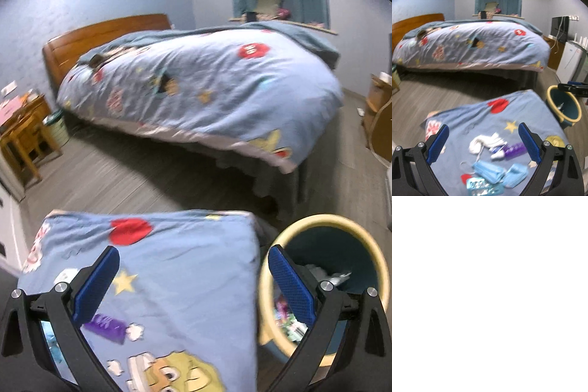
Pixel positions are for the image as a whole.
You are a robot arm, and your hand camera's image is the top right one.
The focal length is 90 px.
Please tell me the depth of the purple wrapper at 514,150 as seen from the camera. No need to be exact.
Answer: 23 centimetres.
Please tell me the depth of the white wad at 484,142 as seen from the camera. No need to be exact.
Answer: 26 centimetres.
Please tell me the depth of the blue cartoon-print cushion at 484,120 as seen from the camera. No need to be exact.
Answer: 33 centimetres.
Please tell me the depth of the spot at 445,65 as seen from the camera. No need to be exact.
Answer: 68 centimetres.
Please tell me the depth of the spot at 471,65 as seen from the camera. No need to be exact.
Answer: 61 centimetres.
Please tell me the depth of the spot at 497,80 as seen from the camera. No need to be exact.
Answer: 90 centimetres.
